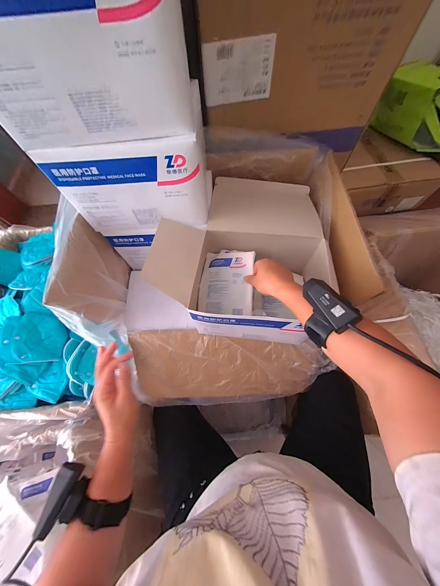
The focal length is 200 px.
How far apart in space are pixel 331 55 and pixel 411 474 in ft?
2.166

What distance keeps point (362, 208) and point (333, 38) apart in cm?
57.2

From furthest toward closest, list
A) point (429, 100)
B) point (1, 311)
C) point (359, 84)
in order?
point (429, 100), point (1, 311), point (359, 84)

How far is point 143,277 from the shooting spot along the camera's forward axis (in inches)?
14.96

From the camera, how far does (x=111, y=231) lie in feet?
1.539

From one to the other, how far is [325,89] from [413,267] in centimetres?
76.7

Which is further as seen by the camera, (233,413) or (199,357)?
(233,413)

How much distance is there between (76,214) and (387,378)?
58.2 cm

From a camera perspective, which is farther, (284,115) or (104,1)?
(284,115)

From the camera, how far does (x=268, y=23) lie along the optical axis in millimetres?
361

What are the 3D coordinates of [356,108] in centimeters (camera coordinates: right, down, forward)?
(32.4, -43.9, 48.2)

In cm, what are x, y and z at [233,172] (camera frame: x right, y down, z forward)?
(3.8, -32.8, 55.1)

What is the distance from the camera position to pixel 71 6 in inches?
7.72

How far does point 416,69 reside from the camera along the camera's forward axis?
2.351 ft

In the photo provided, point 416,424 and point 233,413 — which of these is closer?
point 416,424

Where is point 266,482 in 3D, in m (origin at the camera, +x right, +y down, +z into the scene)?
(0.068, 0.273, 0.292)

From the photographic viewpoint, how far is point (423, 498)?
151 millimetres

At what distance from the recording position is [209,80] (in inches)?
16.21

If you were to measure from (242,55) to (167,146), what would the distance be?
0.896ft

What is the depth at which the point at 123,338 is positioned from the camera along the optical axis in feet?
1.619

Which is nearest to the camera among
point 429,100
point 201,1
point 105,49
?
point 105,49

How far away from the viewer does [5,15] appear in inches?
7.73

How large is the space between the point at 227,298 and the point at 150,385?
33.7 cm
